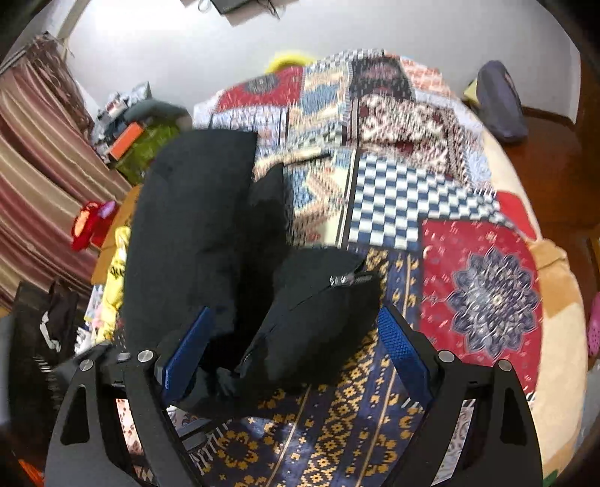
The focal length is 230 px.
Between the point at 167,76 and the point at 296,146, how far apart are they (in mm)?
1478

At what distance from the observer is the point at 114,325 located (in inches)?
15.92

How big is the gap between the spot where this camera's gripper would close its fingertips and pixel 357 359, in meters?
0.108

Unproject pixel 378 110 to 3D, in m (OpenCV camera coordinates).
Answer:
(0.160, -0.255, 0.356)

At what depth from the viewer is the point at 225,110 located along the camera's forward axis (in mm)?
537

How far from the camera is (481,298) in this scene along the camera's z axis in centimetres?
17.5

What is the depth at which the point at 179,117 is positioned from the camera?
4.574ft

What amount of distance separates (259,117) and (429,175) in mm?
421

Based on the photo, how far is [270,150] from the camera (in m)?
0.512

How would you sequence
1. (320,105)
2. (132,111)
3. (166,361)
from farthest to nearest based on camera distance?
(132,111), (320,105), (166,361)

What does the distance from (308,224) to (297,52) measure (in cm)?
125.0

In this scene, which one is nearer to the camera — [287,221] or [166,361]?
[166,361]

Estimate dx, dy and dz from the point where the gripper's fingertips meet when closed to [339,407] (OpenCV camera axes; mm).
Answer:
(40, 105, 36)

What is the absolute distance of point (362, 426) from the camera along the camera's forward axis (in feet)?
0.491

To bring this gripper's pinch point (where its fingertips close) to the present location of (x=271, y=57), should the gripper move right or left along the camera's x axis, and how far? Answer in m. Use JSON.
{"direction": "left", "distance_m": 0.122}

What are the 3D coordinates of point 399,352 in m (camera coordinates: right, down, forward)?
(0.045, 0.044, 0.081)

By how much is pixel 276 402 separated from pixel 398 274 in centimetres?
18.0

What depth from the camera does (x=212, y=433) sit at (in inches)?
6.42

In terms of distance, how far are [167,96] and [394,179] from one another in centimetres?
177.3

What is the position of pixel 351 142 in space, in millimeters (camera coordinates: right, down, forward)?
(106, -186, 372)

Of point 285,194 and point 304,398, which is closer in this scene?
point 304,398

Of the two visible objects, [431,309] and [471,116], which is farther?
[471,116]

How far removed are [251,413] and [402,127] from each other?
47.2 cm

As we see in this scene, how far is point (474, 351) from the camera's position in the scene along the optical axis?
156mm

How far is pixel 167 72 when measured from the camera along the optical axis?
1.075m

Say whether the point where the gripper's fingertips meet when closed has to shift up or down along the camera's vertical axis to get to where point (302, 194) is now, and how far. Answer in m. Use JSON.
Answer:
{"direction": "up", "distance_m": 0.106}

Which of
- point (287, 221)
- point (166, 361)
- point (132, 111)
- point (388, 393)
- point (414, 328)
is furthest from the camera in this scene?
point (132, 111)
